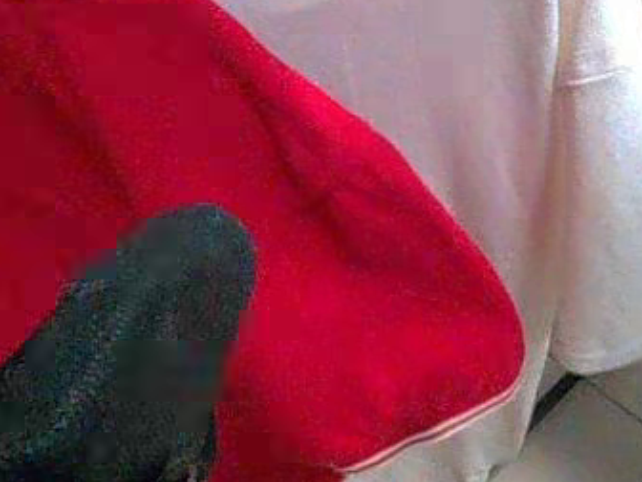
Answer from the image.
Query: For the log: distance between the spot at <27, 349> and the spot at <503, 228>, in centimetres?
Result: 33.0 centimetres
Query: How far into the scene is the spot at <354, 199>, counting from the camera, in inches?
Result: 10.1 inches
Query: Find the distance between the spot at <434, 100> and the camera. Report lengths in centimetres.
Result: 34.8 centimetres
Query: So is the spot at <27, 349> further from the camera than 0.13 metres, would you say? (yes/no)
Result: no
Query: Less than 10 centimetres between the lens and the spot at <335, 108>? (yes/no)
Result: no
